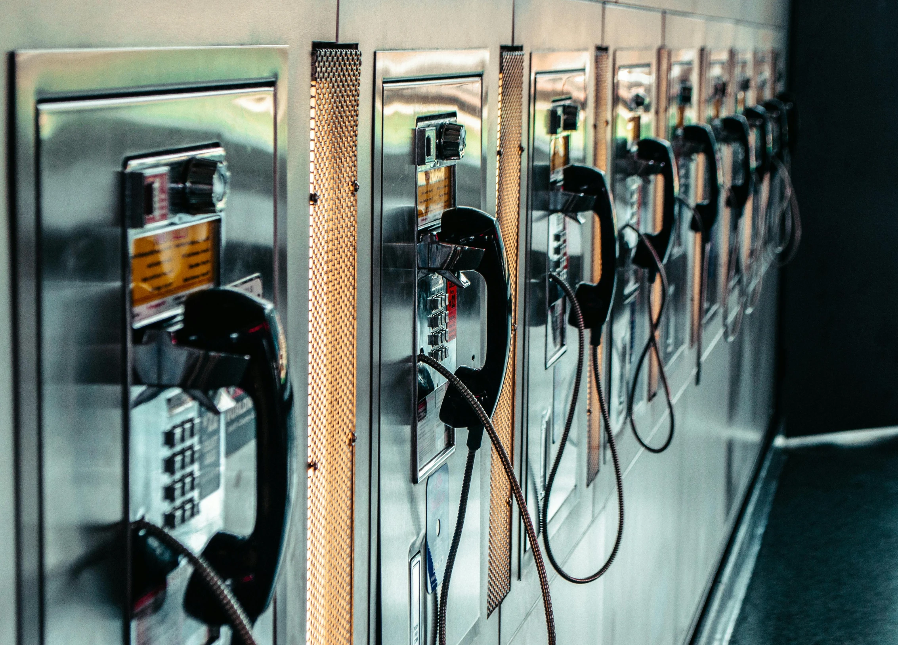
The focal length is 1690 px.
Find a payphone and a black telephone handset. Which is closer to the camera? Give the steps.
Payphone: pixel (554, 296), depth ≈ 183.9 cm
Black telephone handset: pixel (272, 444), depth ≈ 115.3 cm
Comparison: 115.3 < 183.9
Answer: black telephone handset
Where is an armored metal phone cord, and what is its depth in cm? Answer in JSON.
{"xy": [564, 443], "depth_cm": 179.3}
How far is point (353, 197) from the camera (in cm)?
135.3
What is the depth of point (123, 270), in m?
1.109
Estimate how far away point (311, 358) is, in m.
1.331
